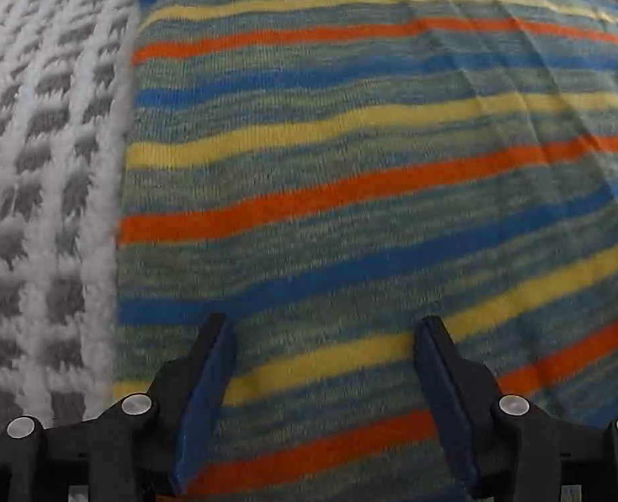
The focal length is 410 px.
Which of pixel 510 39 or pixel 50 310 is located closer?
pixel 50 310

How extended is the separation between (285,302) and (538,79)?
0.500 feet

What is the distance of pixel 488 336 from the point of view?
112 millimetres

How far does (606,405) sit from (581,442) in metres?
0.055

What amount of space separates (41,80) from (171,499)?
0.619 ft

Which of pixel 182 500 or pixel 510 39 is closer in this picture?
pixel 182 500

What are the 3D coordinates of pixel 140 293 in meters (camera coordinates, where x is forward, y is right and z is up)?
(0.114, -0.050, -0.013)

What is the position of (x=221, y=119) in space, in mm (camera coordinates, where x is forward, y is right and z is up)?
(141, -32, 47)

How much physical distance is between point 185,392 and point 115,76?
14.5 cm

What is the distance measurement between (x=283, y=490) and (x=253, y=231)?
0.075m

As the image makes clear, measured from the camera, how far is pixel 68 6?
7.26 inches

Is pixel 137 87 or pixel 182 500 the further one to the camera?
pixel 137 87

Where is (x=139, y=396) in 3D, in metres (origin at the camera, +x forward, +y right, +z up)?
(0.078, -0.036, -0.031)

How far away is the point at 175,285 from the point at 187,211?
0.024 meters

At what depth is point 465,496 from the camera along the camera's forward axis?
0.095 meters

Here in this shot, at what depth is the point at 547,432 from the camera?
65 millimetres

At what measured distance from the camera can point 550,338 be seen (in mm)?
111

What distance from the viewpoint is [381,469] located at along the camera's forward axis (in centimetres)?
9.8

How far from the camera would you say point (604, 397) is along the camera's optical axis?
0.335ft

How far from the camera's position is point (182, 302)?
11.4 centimetres

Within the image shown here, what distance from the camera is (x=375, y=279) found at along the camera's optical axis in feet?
0.389
